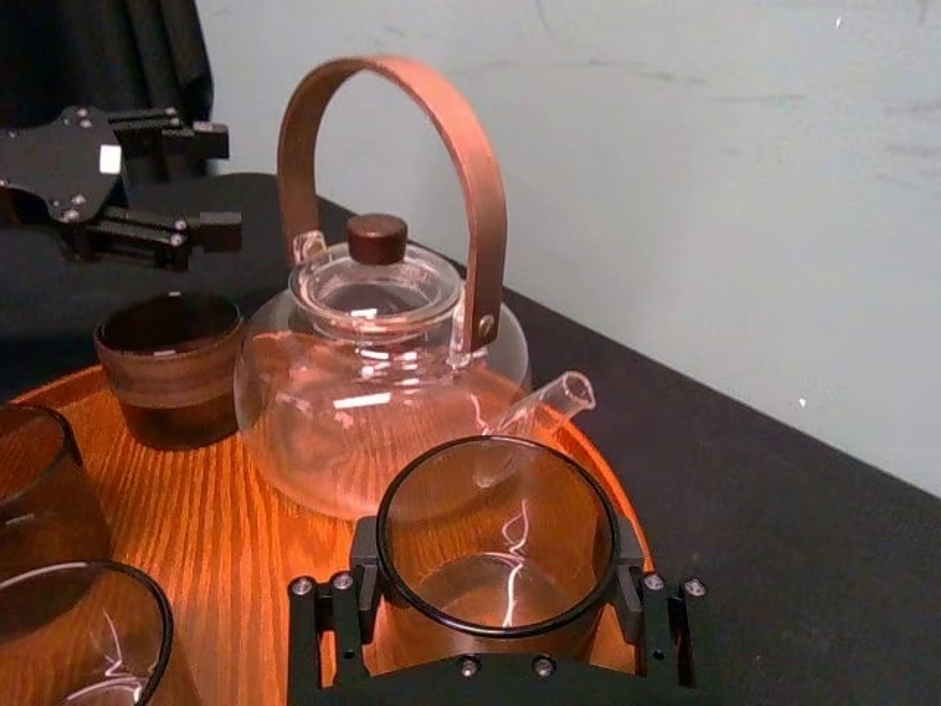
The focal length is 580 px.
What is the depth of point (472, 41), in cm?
45.2
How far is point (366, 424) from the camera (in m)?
0.233
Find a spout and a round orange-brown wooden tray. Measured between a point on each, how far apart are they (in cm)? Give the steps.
Spout: pixel (540, 412), depth ≈ 22.5 cm
Round orange-brown wooden tray: pixel (197, 518), depth ≈ 26.0 cm
Gap in the image plane ≈ 15.9 cm
Depth gap = 26.0 - 22.5 = 3.5 cm
Total distance = √(gap in the image plane² + depth gap²) = √(15.9² + 3.5²) = 16.3 cm
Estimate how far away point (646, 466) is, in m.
0.310
